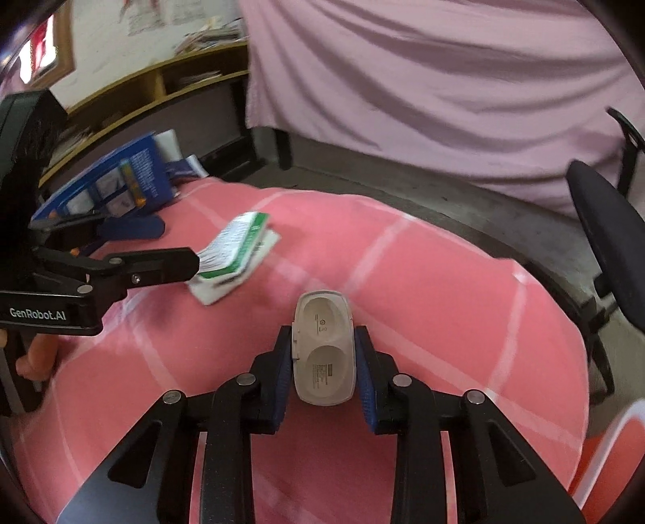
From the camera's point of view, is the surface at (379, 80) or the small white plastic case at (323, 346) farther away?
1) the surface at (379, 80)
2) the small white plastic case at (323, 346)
1
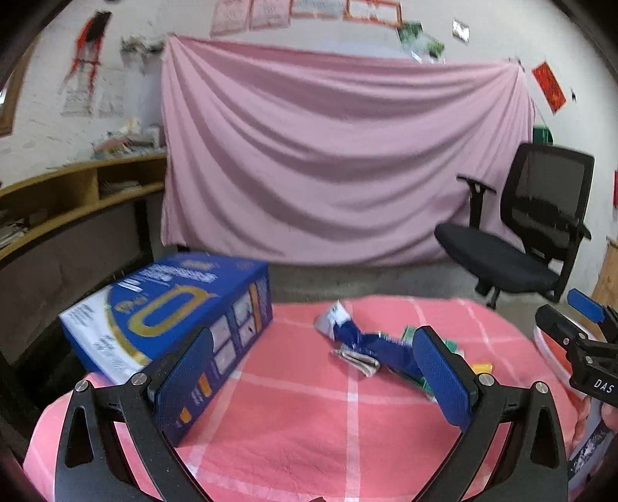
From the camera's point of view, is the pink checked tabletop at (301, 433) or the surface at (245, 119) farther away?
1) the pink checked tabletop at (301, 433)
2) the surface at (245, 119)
2
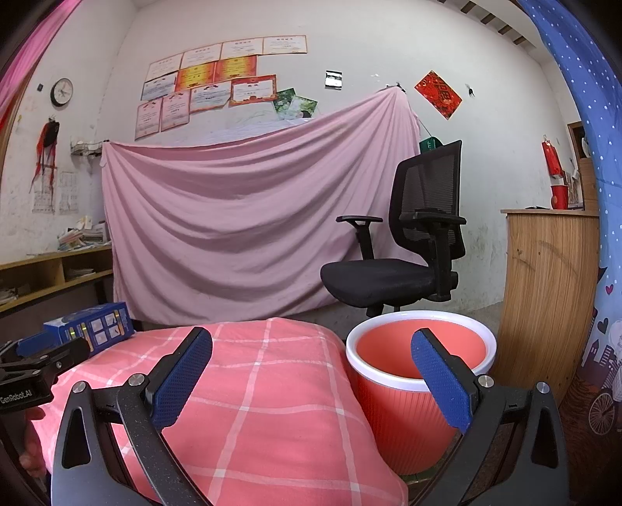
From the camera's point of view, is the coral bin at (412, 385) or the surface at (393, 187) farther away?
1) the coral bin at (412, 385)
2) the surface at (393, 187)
2
